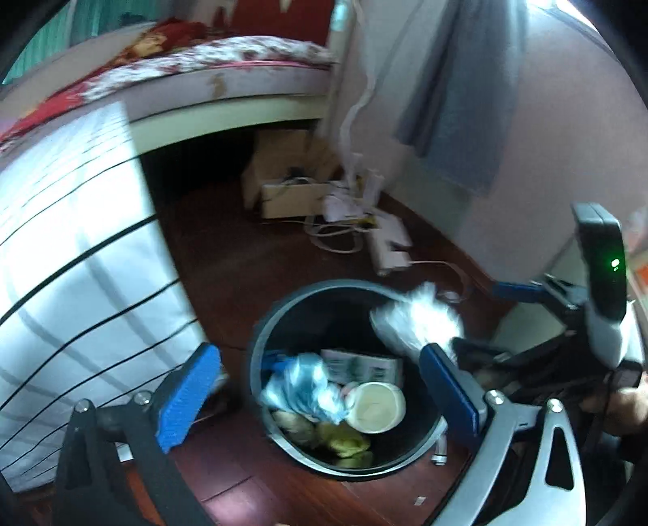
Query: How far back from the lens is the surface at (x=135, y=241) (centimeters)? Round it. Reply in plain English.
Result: The surface at (x=135, y=241) lies at roughly 8 centimeters from the camera.
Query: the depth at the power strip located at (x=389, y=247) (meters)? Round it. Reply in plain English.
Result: The camera sees the power strip located at (x=389, y=247) at a depth of 0.67 meters.
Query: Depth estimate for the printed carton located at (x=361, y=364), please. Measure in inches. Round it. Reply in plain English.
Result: The z-distance from the camera to the printed carton located at (x=361, y=364) is 14 inches.
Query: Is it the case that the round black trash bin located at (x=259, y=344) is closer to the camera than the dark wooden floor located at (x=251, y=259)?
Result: Yes
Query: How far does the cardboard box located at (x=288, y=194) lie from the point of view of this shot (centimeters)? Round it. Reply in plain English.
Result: Seen from the camera, the cardboard box located at (x=288, y=194) lies at a depth of 70 centimeters.
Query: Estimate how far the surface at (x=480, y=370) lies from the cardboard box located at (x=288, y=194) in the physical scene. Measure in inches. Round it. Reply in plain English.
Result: The straight-line distance between the cardboard box located at (x=288, y=194) and the surface at (x=480, y=370) is 27 inches.
